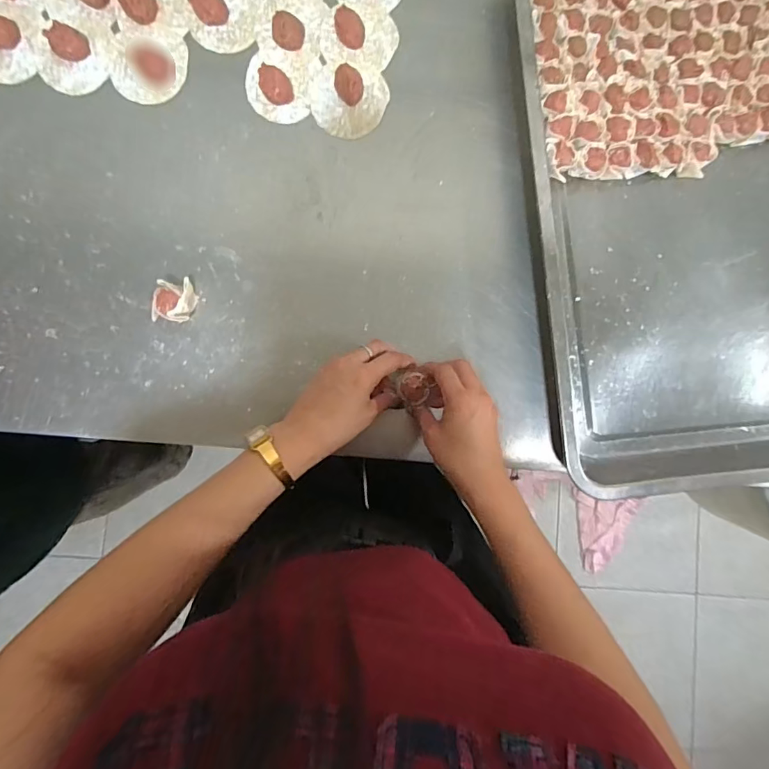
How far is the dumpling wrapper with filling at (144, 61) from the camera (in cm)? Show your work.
Opposite edges: (150, 26), (150, 105)
True size ≈ 8.3 cm
Size in the image = 105 - 26 = 79 px
Focal length ≈ 470 px
Distance = focal length × true size / size in the image = 470 × 8.3 / 79 = 49.4 cm
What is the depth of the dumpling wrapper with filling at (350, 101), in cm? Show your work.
Opposite edges: (311, 101), (389, 101)
True size ≈ 8.4 cm
Size in the image = 389 - 311 = 78 px
Distance = focal length × true size / size in the image = 470 × 8.4 / 78 = 50.6 cm
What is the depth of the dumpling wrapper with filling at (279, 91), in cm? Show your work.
Opposite edges: (279, 49), (280, 124)
True size ≈ 7.9 cm
Size in the image = √((280 - 279)² + (124 - 49)²) = 75 px
Distance = focal length × true size / size in the image = 470 × 7.9 / 75 = 49.5 cm
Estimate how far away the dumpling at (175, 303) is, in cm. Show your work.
Opposite edges: (151, 300), (199, 300)
True size ≈ 4.8 cm
Size in the image = 199 - 151 = 48 px
Distance = focal length × true size / size in the image = 470 × 4.8 / 48 = 47.0 cm
